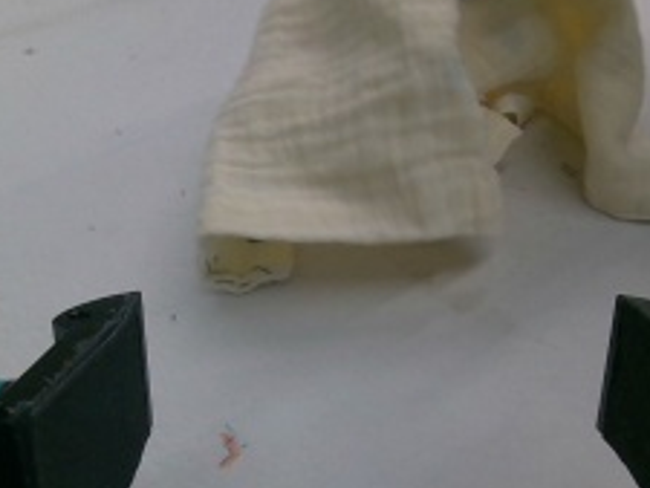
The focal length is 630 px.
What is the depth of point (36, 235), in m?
0.24
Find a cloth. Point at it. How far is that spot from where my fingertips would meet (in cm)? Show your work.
Where the fingertips would meet: pixel (368, 342), depth ≈ 11.4 cm
Cloth: pixel (362, 134), depth ≈ 20.3 cm
Forward = object depth − fingertip depth = 20.3 − 11.4 = 8.9 cm
Right of the fingertips ≈ 0.6 cm
Down from the fingertips ≈ -6.1 cm
Straight-line distance = √(forward² + right² + down²) = √(8.9² + 0.6² + (-6.1)²) = 10.8 cm
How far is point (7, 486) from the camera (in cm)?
6.7
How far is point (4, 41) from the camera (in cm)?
34.7
